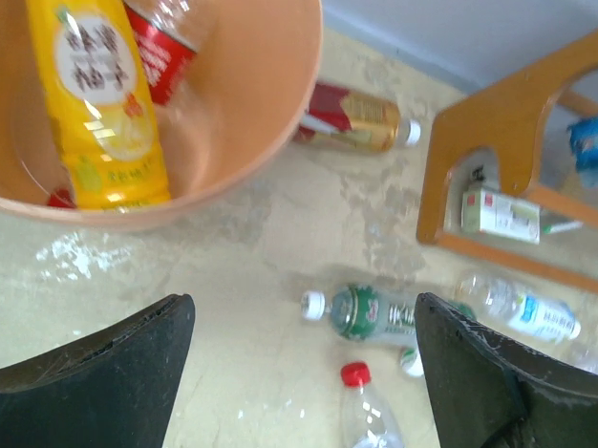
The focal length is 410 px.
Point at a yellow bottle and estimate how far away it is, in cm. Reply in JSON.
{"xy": [86, 50], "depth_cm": 25.1}
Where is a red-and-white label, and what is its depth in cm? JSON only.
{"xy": [167, 56], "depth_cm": 31.9}
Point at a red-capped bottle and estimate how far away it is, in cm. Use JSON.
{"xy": [173, 23], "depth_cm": 31.2}
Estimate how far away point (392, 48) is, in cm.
56.5
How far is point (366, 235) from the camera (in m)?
0.521
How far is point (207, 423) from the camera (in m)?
0.425
